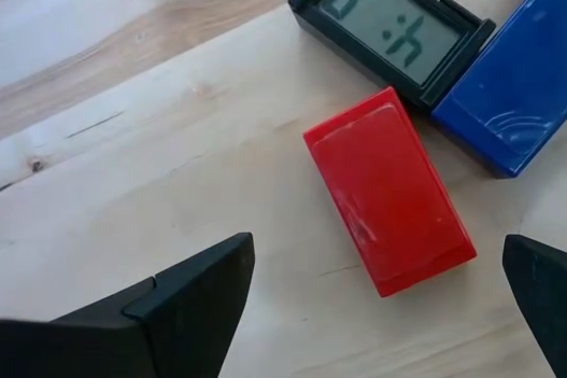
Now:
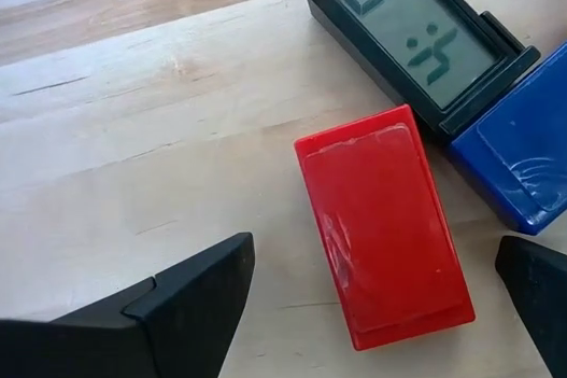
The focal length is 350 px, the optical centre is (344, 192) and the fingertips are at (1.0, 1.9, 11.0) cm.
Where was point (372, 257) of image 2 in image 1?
[382, 217]
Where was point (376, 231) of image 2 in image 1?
[381, 195]
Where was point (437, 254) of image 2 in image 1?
[435, 206]
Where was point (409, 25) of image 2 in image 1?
[381, 20]
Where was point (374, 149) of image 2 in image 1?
[369, 128]
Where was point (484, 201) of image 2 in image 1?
[469, 156]
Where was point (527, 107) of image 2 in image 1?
[491, 70]
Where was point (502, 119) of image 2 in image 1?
[472, 84]
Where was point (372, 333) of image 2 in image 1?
[392, 280]
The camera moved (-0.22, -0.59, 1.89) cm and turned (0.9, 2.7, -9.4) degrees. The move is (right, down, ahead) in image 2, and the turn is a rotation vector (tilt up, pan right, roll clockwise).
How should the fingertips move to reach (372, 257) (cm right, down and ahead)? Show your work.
Match in image 1: (382, 217)
Lens distortion: small
With the camera's turn undone = (382, 217) rotated by (-0.9, -2.7, 9.4) degrees = (360, 227)
Parallax in y = 227 − 257 = -30 px
Pixels from centre = 227 − 192 = 35 px
Depth = (focal length × move down − pixels from centre × move ahead) / parallax = (350 × (-0.59) − 35 × 1.89) / (-30) = (-206.5 − 66.15) / (-30) = -272.65 / (-30) = 9.1 cm
Right of the camera = (x − centre x) × depth / focal length = (372 − 344) × 9.1 / 350 = 0.7 cm
Down from the camera = (y − centre y) × depth / focal length = (257 − 192) × 9.1 / 350 = 1.7 cm
From the fingertips = (right, down, depth) − fingertips = (0.7, 1.7, 9.1) − (1.0, 1.9, 11.0) = (-0.3, -0.2, -1.9) cm
If I closed now, would that point be between the fingertips? yes
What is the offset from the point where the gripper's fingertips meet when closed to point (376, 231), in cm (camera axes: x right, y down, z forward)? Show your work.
Match in image 1: (381, 195)
Lens distortion: small
With the camera's turn undone = (381, 195) rotated by (-0.9, -2.7, 9.4) degrees = (363, 205)
Parallax in y = 205 − 231 = -26 px
Pixels from centre = 205 − 192 = 13 px
Depth = (focal length × move down − pixels from centre × move ahead) / parallax = (350 × (-0.59) − 13 × 1.89) / (-26) = (-206.5 − 24.57) / (-26) = -231.07 / (-26) = 8.9 cm
Right of the camera = (x − centre x) × depth / focal length = (376 − 344) × 8.9 / 350 = 0.8 cm
Down from the camera = (y − centre y) × depth / focal length = (231 − 192) × 8.9 / 350 = 1.0 cm
From the fingertips = (right, down, depth) − fingertips = (0.8, 1.0, 8.9) − (1.0, 1.9, 11.0) = (-0.2, -0.9, -2.1) cm
If I closed now, would that point be between the fingertips? maybe
